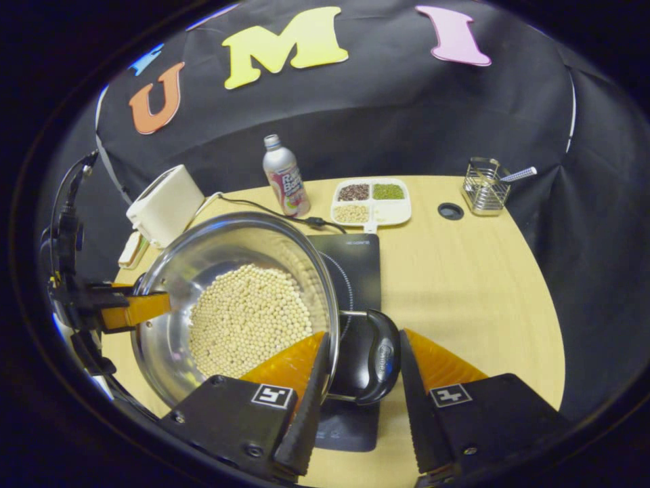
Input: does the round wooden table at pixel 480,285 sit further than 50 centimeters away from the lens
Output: No.
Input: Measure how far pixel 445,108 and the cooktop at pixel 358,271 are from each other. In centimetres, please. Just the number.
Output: 51
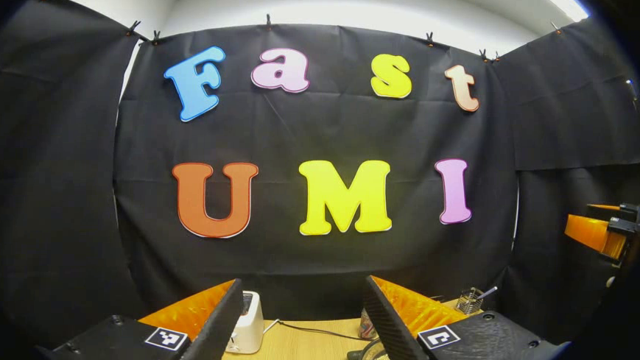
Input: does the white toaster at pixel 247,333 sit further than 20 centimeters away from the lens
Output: Yes.
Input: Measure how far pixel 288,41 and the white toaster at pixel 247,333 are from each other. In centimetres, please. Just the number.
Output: 112
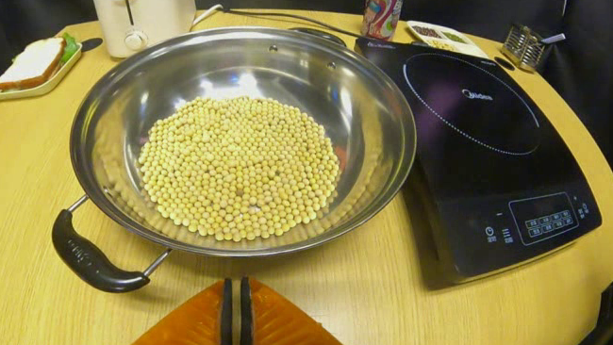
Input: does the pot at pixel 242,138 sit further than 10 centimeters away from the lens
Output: Yes.
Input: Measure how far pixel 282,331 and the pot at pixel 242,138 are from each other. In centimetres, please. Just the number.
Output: 20
